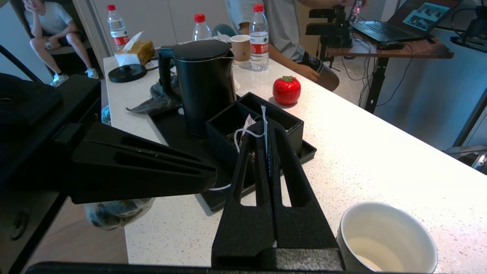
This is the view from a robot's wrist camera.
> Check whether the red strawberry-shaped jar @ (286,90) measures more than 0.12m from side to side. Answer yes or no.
no
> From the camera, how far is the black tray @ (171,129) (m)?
Roughly 0.605m from the viewpoint.
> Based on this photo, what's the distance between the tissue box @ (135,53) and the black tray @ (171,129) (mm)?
About 492mm.
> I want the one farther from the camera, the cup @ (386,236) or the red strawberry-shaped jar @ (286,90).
I think the red strawberry-shaped jar.
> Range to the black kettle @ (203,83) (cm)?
49.3cm or so.
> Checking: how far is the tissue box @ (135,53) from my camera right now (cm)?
92.1cm or so.
